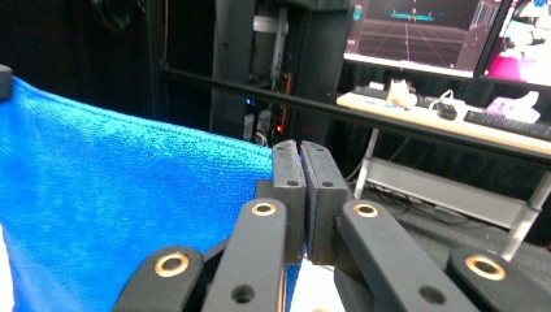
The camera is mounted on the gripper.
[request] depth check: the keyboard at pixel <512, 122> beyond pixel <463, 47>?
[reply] no
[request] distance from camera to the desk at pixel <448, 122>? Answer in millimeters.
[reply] 1009 millimeters
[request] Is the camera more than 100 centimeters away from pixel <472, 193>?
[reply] yes
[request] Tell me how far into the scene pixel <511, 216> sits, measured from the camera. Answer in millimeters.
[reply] 1313 millimeters
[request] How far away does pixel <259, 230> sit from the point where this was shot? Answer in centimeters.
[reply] 6.4 centimeters
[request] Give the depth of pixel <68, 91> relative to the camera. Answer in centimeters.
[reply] 117.9 centimeters
